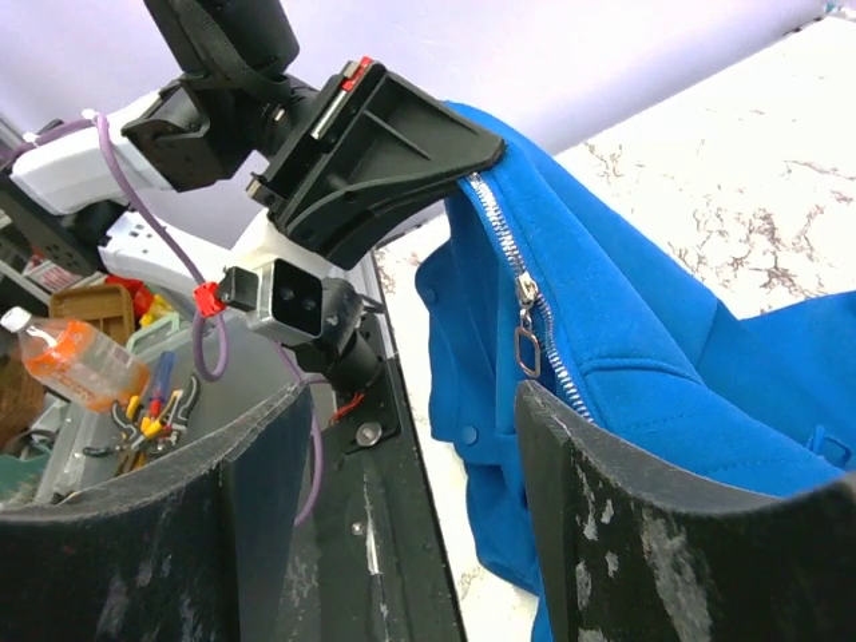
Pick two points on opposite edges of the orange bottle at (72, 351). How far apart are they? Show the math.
Actual size ≈ 10.0 cm
Edges: (50, 386), (90, 325)
Size in pixels = √((90 - 50)² + (386 - 325)²) = 73 px
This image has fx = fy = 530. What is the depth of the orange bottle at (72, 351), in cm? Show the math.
Depth = focal length · actual size / size in pixels = 530 · 10.0 / 73 = 72.6 cm
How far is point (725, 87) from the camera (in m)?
0.691
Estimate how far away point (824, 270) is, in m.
0.471
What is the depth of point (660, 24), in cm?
70.9
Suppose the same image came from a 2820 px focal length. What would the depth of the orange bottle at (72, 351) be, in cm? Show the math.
Depth = focal length · actual size / size in pixels = 2820 · 10.0 / 73 = 386.3 cm
